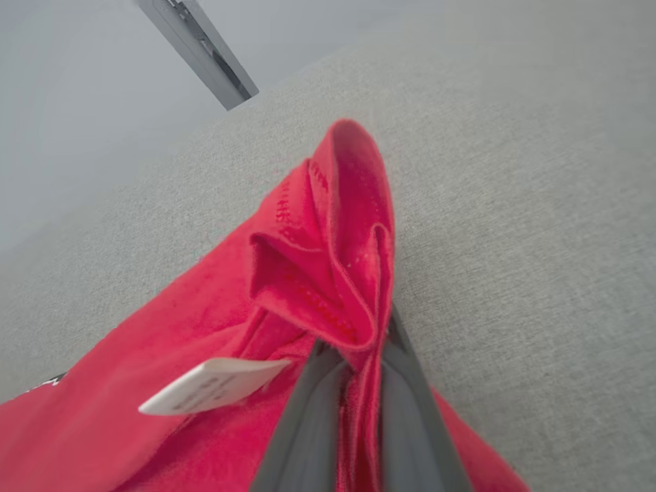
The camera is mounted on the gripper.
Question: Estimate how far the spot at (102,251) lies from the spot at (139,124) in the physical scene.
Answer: 44.4cm.

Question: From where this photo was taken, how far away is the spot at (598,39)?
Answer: 17.5cm.

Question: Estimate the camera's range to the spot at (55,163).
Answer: 68.1cm.

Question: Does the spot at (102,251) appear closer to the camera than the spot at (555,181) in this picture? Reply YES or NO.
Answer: NO.

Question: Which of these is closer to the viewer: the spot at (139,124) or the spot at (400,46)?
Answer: The spot at (400,46).

